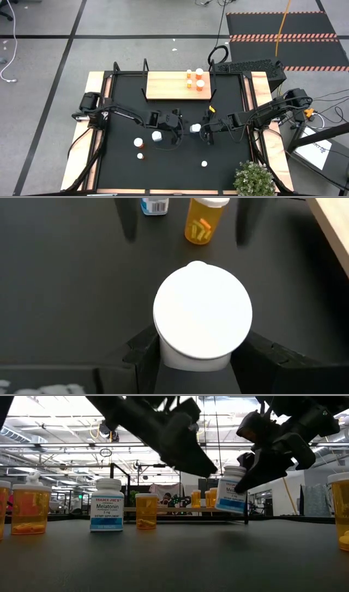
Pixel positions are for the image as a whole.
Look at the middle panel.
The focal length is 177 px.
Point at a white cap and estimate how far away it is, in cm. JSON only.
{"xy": [203, 315], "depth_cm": 7.3}
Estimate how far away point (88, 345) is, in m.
0.164
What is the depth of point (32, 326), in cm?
16.5
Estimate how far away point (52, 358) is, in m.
0.155
